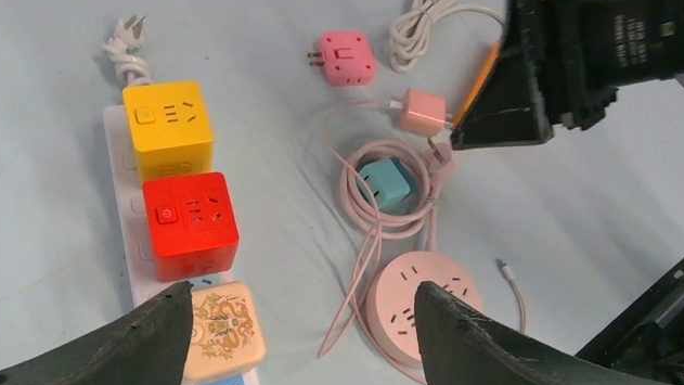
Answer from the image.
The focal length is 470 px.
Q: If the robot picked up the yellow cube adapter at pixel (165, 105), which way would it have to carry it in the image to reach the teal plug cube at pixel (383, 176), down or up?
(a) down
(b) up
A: a
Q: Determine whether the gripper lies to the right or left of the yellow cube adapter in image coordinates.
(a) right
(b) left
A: a
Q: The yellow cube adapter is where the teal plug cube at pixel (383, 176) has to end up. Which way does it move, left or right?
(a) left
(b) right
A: a
